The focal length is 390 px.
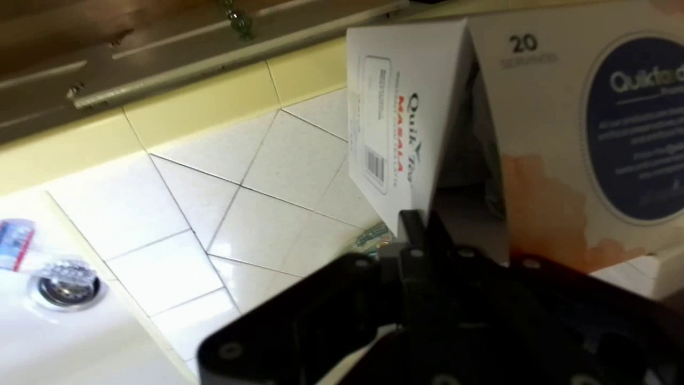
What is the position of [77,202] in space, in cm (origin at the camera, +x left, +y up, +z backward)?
(29.6, -0.9, -43.4)

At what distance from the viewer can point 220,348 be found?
8.6 cm

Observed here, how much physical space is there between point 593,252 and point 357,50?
15.9 cm

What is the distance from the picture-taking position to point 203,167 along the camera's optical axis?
1.519 feet

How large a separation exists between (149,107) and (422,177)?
1.158 feet

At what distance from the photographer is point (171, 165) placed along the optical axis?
17.66 inches

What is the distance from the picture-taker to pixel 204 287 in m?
0.550

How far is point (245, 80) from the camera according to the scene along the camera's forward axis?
1.407 ft

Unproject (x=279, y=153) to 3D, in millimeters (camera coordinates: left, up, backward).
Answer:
(81, 50, -486)

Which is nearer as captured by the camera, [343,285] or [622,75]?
[343,285]

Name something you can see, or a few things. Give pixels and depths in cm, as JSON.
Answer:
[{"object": "box", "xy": [395, 106], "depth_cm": 18.3}]

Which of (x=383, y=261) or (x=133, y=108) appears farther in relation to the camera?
(x=133, y=108)

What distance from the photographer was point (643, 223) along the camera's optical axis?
14.1cm

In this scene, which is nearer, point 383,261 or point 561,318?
point 561,318

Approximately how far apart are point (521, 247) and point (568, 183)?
0.088ft

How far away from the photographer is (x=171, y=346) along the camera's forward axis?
0.584 metres

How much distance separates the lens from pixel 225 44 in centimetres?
53.1

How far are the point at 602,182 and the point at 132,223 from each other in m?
0.480
